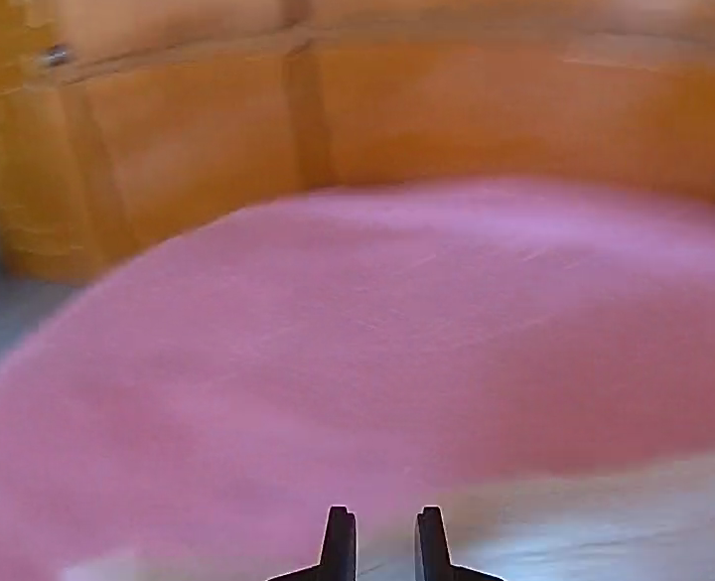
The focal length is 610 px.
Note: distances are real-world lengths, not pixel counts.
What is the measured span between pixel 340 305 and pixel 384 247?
0.064 m

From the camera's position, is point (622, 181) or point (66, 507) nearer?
point (66, 507)

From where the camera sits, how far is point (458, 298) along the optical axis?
12.68 inches

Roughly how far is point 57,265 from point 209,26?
1.170 m

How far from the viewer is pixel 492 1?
1.381 feet

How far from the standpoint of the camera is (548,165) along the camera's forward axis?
1.527 feet

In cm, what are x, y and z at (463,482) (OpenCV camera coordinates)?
(4.0, 7.2, 22.2)

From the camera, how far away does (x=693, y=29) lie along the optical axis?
13.88 inches

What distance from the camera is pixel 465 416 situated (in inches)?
9.84

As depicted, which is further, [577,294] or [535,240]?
[535,240]

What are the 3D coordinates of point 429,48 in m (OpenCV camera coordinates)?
(0.055, -0.197, 0.467)

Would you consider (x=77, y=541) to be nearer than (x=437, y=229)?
Yes

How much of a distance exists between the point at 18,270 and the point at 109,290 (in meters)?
1.550

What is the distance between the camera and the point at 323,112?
0.546 metres

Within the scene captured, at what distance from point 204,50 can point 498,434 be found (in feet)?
1.603

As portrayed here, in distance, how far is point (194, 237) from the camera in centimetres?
41.1

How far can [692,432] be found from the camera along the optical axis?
223mm

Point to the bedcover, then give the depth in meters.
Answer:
(388, 330), 0.307 meters
